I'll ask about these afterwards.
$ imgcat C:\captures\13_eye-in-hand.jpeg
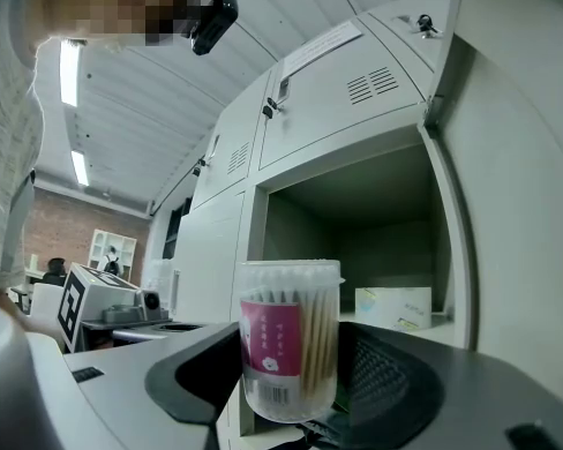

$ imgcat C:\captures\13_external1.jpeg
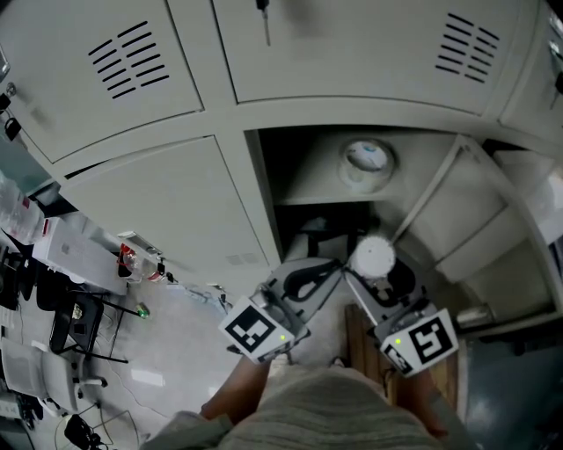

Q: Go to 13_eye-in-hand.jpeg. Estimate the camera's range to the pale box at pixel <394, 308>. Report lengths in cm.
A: 16.2
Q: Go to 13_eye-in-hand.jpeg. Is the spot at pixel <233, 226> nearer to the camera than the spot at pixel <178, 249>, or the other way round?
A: spot at pixel <233, 226>
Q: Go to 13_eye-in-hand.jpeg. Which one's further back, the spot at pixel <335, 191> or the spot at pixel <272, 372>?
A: spot at pixel <335, 191>
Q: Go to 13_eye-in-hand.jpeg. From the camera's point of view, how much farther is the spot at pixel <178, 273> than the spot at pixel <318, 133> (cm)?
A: 17.5
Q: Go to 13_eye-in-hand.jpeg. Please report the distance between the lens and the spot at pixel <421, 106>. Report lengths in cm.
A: 14.2
